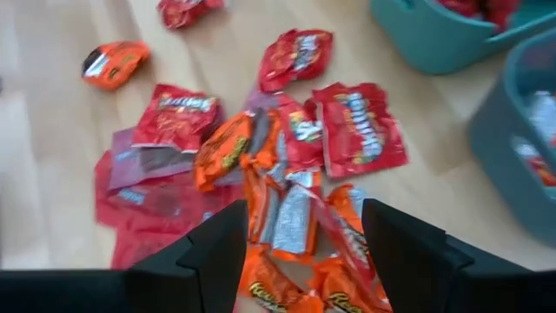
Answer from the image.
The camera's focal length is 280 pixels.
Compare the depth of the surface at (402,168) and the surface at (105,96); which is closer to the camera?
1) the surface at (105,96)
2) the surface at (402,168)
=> 2)
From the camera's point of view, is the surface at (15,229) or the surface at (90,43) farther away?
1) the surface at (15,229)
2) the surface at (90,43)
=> 2)
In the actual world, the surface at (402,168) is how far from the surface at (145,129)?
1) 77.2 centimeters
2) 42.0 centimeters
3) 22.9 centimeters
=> 3)
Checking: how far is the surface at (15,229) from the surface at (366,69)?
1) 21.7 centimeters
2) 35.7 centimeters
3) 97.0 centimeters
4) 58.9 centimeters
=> 2)
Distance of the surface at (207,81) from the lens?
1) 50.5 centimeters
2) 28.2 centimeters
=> 2)
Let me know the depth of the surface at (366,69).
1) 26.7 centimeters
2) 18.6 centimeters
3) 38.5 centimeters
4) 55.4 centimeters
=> 1)
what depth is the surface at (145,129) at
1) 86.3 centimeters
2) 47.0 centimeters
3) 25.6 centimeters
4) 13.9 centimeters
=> 3)
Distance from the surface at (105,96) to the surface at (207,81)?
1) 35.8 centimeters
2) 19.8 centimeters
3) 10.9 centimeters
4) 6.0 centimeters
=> 3)
